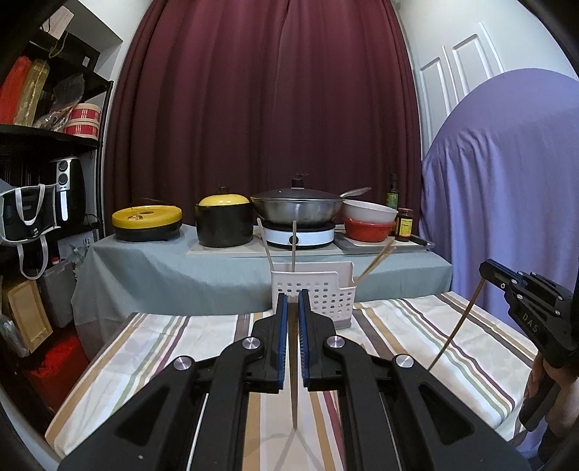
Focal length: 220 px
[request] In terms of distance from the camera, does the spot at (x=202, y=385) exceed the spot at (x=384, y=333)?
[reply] no
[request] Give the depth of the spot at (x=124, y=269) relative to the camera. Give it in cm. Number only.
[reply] 57.7
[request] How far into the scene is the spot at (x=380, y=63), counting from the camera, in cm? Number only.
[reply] 88.6
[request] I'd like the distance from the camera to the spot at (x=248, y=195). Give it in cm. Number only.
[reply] 110.3
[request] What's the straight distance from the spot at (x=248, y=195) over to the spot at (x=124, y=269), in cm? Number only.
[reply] 70.4
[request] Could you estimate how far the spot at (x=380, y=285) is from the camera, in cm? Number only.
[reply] 65.3
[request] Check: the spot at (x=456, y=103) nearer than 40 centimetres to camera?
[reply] no
